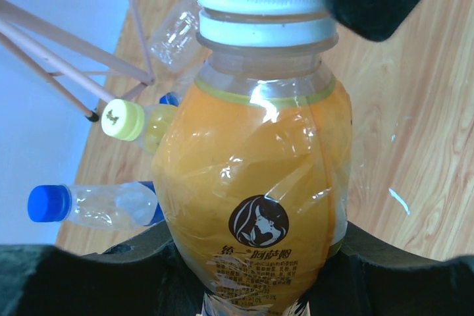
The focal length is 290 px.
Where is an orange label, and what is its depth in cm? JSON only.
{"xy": [252, 158], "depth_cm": 5.9}
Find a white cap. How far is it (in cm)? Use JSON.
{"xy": [235, 33], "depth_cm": 5.6}
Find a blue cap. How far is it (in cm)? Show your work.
Position in the image: (49, 204)
Edges: (49, 185), (49, 221)
Size in the image = 221 - 185 = 36 px
Physical size ≈ 2.9 cm
Depth = focal length · physical size / size in the image = 290 · 2.9 / 36 = 23.4 cm
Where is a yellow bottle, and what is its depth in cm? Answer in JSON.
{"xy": [133, 123], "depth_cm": 21.4}
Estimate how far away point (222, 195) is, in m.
0.061
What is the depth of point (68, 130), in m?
0.579
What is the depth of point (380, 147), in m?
0.328
